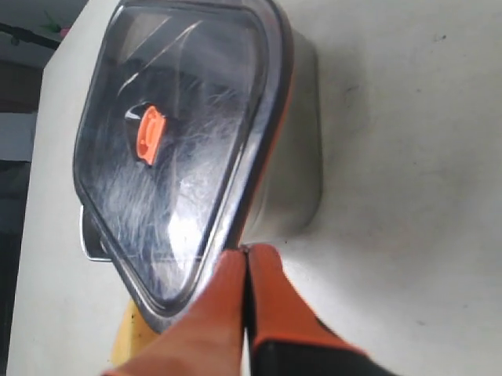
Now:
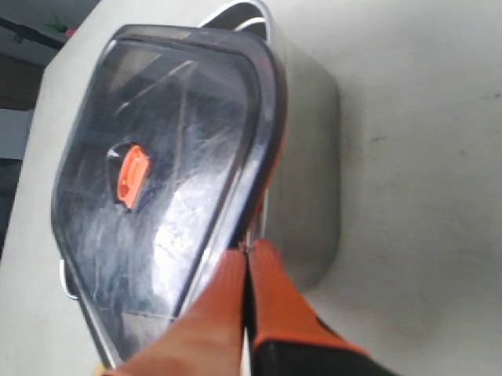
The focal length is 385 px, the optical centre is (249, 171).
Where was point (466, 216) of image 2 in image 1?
[423, 143]
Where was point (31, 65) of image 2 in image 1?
[30, 68]
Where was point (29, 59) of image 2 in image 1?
[27, 63]
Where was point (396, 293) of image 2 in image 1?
[371, 216]
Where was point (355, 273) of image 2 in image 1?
[337, 206]
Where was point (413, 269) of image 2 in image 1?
[384, 194]
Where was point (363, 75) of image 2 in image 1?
[335, 34]
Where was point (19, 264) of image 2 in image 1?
[38, 255]
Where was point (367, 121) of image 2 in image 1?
[340, 75]
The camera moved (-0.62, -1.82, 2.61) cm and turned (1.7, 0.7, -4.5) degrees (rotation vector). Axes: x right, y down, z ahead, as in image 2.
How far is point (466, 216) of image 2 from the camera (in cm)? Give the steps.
Same point in image 1: (423, 143)
Lens distortion: small
Without the rotation = (423, 143) rotated by (-1.7, -0.7, 4.5) degrees = (418, 168)
Parallax in x = 418 − 466 = -48 px
Pixels from centre = 418 − 249 = 169 px
Depth = (focal length × move right − pixels from centre × move ahead) ÷ parallax = (385 × (-0.62) − 169 × 2.61) ÷ (-48) = (-238.7 − 441.09) ÷ (-48) = -679.79 ÷ (-48) = 14.2 cm
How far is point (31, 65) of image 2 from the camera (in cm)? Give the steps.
Same point in image 1: (30, 68)
Lens distortion: small
Without the rotation = (30, 68) rotated by (-1.7, -0.7, 4.5) degrees = (34, 63)
Parallax in x = 34 − 31 = 3 px, too small to triangulate
Estimated depth ≈ 173.1 cm
